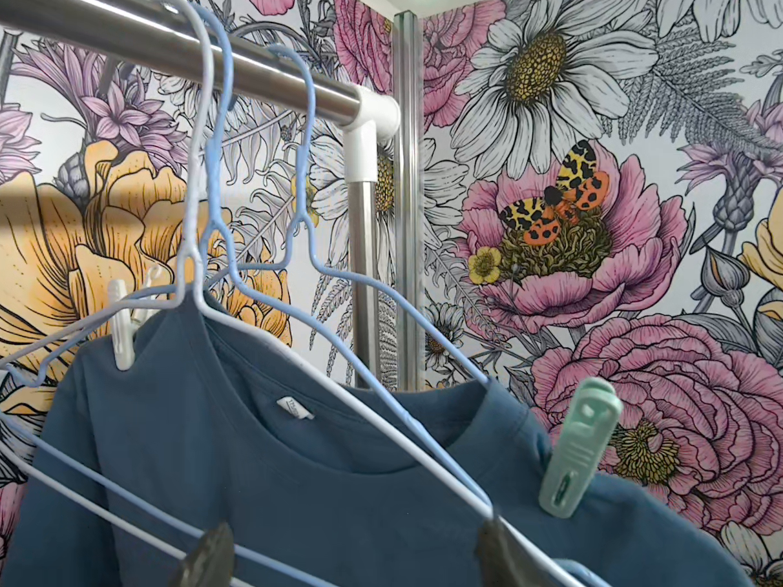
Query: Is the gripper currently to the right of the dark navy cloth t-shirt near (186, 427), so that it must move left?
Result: Yes.
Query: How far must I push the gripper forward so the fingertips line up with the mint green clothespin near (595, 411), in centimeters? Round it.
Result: 5 centimeters.
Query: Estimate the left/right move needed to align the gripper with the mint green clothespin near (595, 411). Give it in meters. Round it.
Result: Right by 0.08 meters.
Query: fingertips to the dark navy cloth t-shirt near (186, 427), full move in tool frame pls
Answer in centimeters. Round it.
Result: Left by 11 centimeters, down by 10 centimeters and forward by 15 centimeters.
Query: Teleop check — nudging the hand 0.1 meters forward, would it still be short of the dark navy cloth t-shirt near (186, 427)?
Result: Yes.
